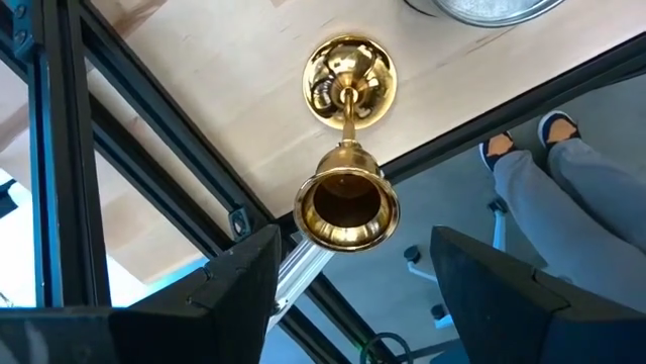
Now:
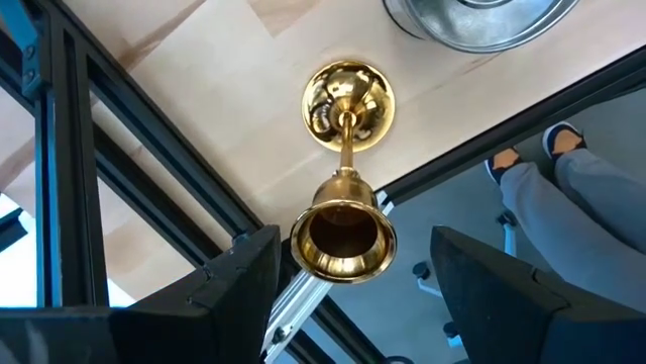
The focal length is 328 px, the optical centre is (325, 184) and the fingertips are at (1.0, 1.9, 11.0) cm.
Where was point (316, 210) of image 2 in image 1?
[320, 178]
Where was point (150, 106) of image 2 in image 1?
[147, 75]
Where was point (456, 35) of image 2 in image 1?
[465, 8]
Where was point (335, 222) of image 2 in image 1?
[338, 194]
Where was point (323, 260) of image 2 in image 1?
[326, 229]
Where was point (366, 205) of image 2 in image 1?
[371, 173]
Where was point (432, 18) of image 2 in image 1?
out of view
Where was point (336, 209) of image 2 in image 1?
[339, 179]
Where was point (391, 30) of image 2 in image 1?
[395, 5]
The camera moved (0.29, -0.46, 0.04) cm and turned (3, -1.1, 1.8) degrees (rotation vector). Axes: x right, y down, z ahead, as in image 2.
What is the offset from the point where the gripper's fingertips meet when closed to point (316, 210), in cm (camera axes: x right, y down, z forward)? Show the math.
Match in image 1: (320, 178)
Lens distortion: small
Without the rotation = (320, 178) rotated by (-3, 1.1, -1.8) degrees = (326, 195)
Disparity in y = 195 − 210 = -15 px
Pixels from centre = 195 − 184 = 11 px
Depth = (focal length × move down − pixels from centre × move ahead) ÷ disparity = (328 × (-0.46) − 11 × 0.04) ÷ (-15) = (-150.88 − 0.44) ÷ (-15) = -151.32 ÷ (-15) = 10.1 cm
Right of the camera = (x − centre x) × depth ÷ focal length = (316 − 325) × 10.1 ÷ 328 = -0.3 cm
Down from the camera = (y − centre y) × depth ÷ focal length = (210 − 184) × 10.1 ÷ 328 = 0.8 cm
Offset = (right, down, depth) − fingertips = (-0.3, 0.8, 10.1) − (1.0, 1.9, 11.0) = (-1.3, -1.1, -0.9) cm
If I closed now, would that point be between the fingertips? maybe
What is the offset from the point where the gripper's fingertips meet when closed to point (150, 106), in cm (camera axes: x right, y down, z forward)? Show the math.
Match in image 1: (147, 75)
Lens distortion: small
Without the rotation = (147, 75) rotated by (-3, 1.1, -1.8) degrees = (155, 100)
Disparity in y = 100 − 106 = -6 px, too small to triangulate
Estimated depth ≈ 24.9 cm
Right of the camera = (x − centre x) × depth ÷ focal length = (150 − 325) × 24.9 ÷ 328 = -13.3 cm
Down from the camera = (y − centre y) × depth ÷ focal length = (106 − 184) × 24.9 ÷ 328 = -5.9 cm
Offset = (right, down, depth) − fingertips = (-13.3, -5.9, 24.9) − (1.0, 1.9, 11.0) = (-14.3, -7.8, 13.9) cm
If I closed now, would that point be between the fingertips? no
